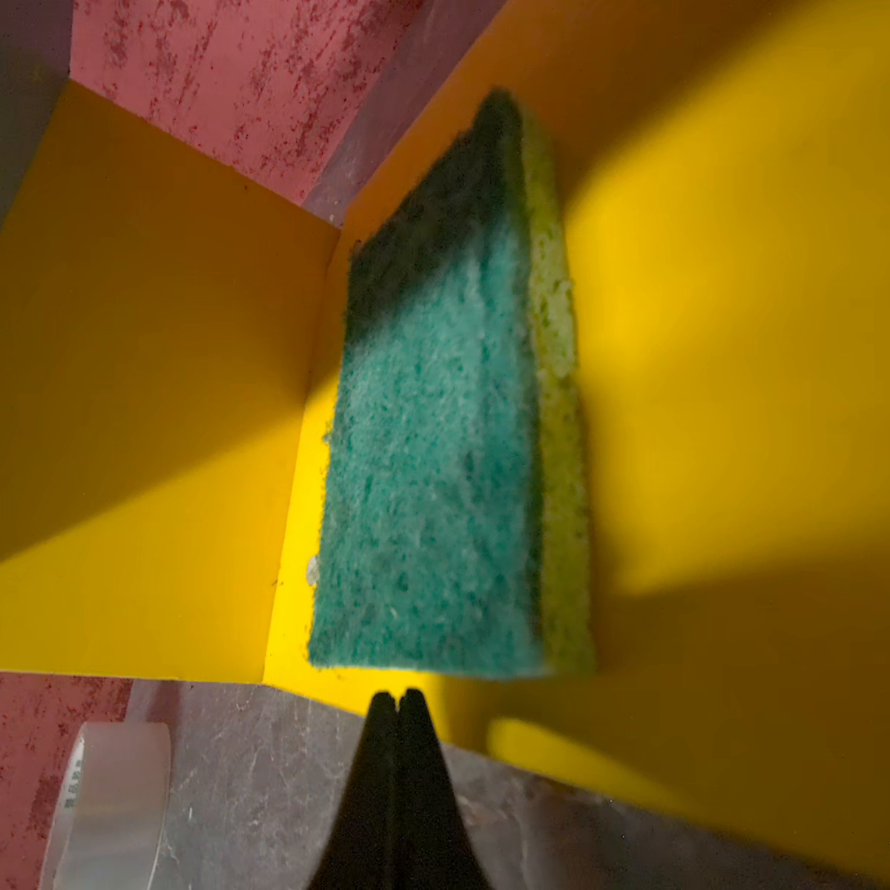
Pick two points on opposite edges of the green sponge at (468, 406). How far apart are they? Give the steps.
Physical span: about 11.5 cm
Opposite edges: (449, 675), (491, 91)
Span in pixels = sqrt((491 - 449)^2 + (675 - 91)^2) = 586 px
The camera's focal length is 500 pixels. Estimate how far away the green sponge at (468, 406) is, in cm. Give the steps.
Depth = focal length * physical span / span in pixels = 500 * 11.5 / 586 = 9.8 cm
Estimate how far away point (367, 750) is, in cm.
7.6
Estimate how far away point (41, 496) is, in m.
0.158
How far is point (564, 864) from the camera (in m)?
0.086
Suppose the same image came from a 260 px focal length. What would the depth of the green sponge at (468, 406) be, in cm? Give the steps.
Depth = focal length * physical span / span in pixels = 260 * 11.5 / 586 = 5.1 cm
